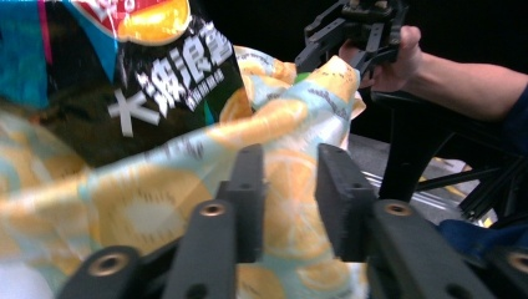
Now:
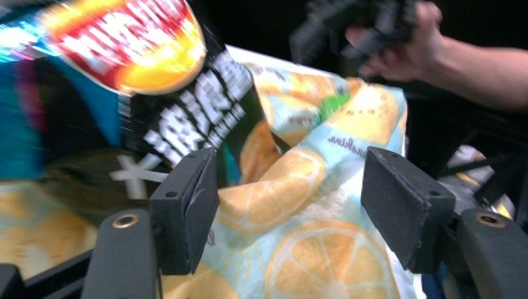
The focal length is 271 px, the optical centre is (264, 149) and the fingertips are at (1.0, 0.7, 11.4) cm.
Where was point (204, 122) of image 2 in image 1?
[187, 78]
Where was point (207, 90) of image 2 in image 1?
[193, 52]
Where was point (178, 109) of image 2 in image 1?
[167, 62]
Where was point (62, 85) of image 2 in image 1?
[71, 24]
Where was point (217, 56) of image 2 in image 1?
[203, 25]
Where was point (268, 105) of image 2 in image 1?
[250, 83]
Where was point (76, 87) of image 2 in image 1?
[83, 28]
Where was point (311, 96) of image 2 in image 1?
[290, 78]
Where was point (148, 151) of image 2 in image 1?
[138, 90]
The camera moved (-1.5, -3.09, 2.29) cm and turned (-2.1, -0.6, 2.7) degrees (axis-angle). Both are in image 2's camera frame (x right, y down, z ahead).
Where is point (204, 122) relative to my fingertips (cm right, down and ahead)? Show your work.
In image 1: (187, 78)
Lens distortion: small
With the camera's turn undone = (187, 78) rotated by (2.1, 0.6, -2.7) degrees = (186, 71)
Disparity in y = 71 - 122 = -51 px
Pixels from centre = 71 - 149 = -78 px
Depth = (focal length * move down - pixels from centre * move ahead) / disparity = (271 * (-3.09) - (-78) * 2.29) / (-51) = (-837.39 - (-178.62)) / (-51) = -658.77 / (-51) = 12.9 cm
Right of the camera = (x - centre x) * depth / focal length = (204 - 264) * 12.9 / 271 = -2.9 cm
Down from the camera = (y - centre y) * depth / focal length = (122 - 149) * 12.9 / 271 = -1.3 cm
From the fingertips = (right, down, depth) - fingertips = (-2.9, -1.3, 12.9) - (1.0, 0.7, 11.4) = (-3.9, -2.0, 1.5) cm
If I closed now, would that point be between the fingertips? no
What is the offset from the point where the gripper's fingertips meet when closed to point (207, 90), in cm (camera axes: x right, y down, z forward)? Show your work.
In image 1: (193, 52)
Lens distortion: small
With the camera's turn undone = (193, 52) rotated by (2.1, 0.6, -2.7) degrees = (190, 44)
Disparity in y = 44 - 90 = -46 px
Pixels from centre = 44 - 149 = -105 px
Depth = (focal length * move down - pixels from centre * move ahead) / disparity = (271 * (-3.09) - (-105) * 2.29) / (-46) = (-837.39 - (-240.45)) / (-46) = -596.94 / (-46) = 13.0 cm
Right of the camera = (x - centre x) * depth / focal length = (207 - 264) * 13.0 / 271 = -2.7 cm
Down from the camera = (y - centre y) * depth / focal length = (90 - 149) * 13.0 / 271 = -2.8 cm
From the fingertips = (right, down, depth) - fingertips = (-2.7, -2.8, 13.0) - (1.0, 0.7, 11.4) = (-3.7, -3.5, 1.6) cm
If I closed now, would that point be between the fingertips? no
